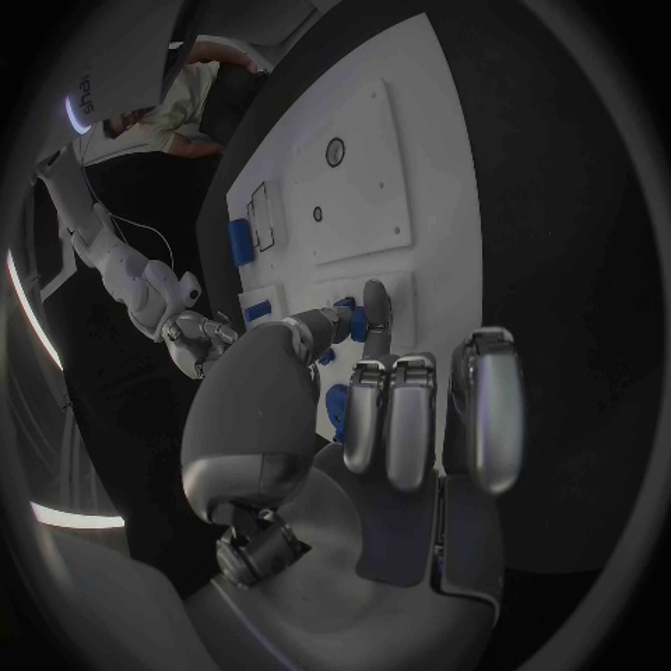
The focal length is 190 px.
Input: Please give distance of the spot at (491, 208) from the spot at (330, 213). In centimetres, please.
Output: 13.2 cm
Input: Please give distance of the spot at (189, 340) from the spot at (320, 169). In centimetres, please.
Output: 28.8 cm
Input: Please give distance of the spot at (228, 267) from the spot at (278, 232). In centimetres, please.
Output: 24.8 cm
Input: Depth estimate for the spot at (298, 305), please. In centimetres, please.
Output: 24.1 cm
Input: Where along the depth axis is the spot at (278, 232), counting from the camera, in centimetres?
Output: 21.1 cm
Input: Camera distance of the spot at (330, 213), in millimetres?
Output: 162 mm
